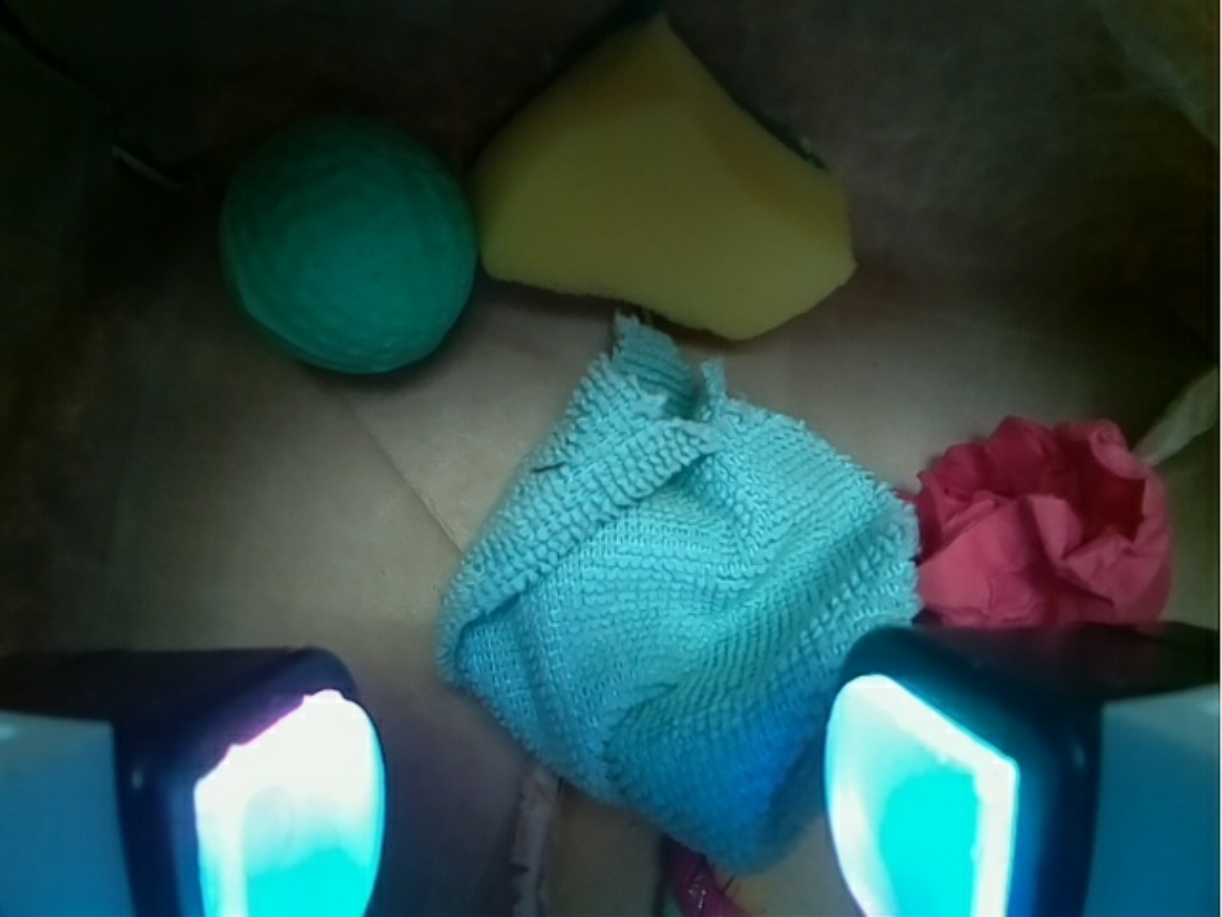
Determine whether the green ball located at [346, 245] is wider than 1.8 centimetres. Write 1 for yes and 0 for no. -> 1
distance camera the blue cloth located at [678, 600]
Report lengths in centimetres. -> It's about 9.9 centimetres away.
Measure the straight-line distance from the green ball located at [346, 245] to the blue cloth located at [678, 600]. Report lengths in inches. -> Just about 2.9 inches.
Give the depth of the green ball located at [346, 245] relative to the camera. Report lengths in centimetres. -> 9.4 centimetres, roughly.
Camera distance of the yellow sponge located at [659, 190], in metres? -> About 0.104 metres.
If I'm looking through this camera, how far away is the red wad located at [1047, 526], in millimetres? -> It's roughly 85 millimetres from the lens.
